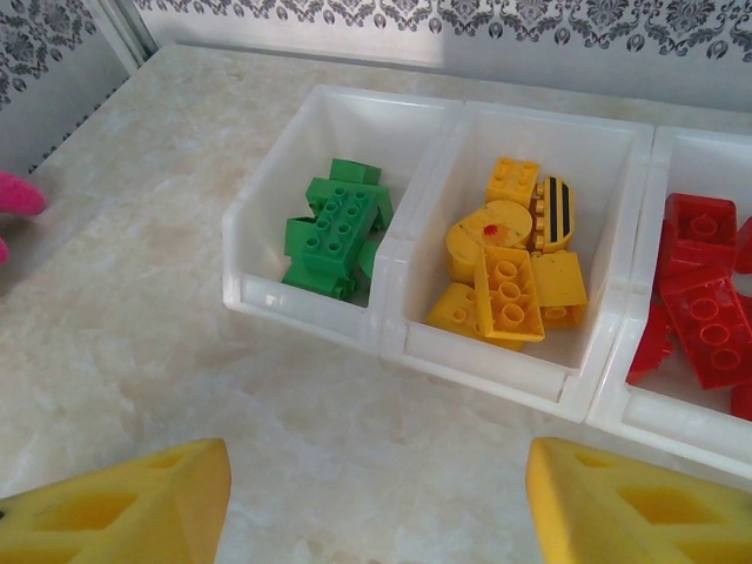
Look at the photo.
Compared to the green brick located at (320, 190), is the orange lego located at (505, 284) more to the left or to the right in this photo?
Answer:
Right
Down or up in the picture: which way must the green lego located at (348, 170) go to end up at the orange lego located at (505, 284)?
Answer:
Down
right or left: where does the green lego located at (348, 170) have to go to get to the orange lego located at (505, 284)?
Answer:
Right
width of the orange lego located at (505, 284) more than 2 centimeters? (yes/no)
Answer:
Yes
